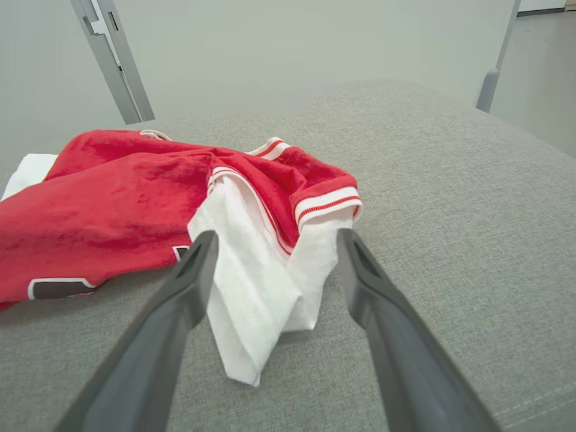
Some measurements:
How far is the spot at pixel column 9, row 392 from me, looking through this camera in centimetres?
15.4 cm

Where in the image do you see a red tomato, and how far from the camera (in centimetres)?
Not in this picture

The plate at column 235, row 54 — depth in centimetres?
Can't see any plate

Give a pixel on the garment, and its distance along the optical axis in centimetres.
column 260, row 264, 15.7 cm

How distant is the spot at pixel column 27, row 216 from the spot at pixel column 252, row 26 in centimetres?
65.3 cm

